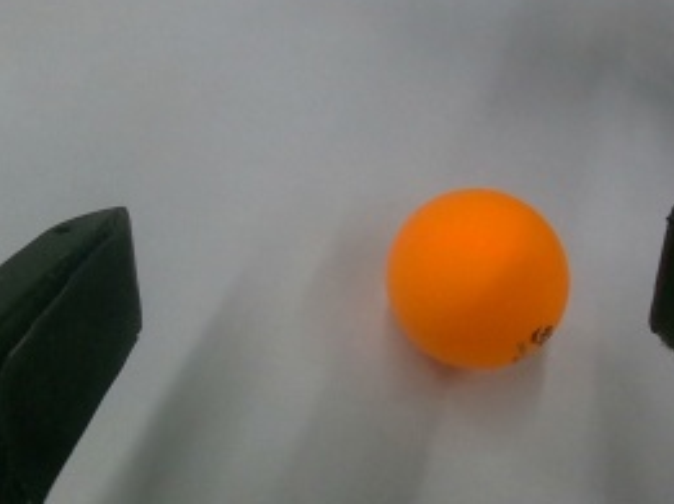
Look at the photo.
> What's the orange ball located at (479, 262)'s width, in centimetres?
3.7
